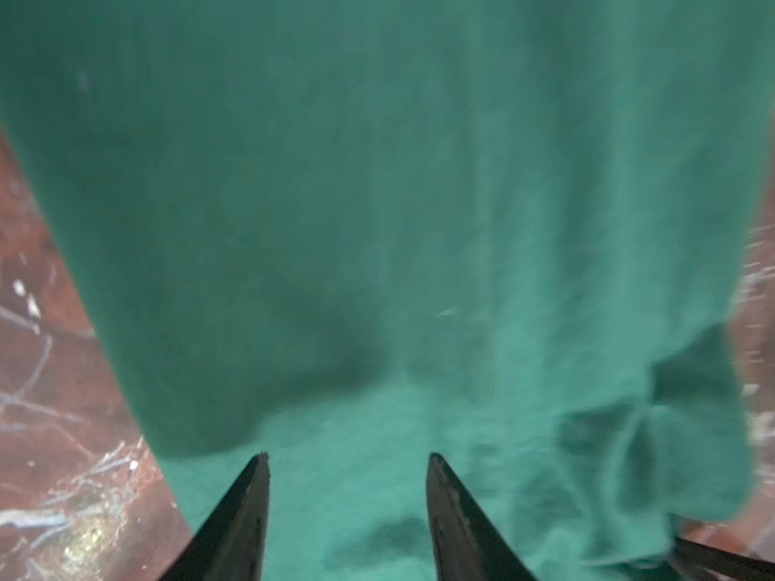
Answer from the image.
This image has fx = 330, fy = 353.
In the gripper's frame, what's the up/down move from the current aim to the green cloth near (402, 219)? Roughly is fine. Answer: 6 centimeters up
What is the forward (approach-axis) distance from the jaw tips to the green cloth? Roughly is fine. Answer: 3 centimeters
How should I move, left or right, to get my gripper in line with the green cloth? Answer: right
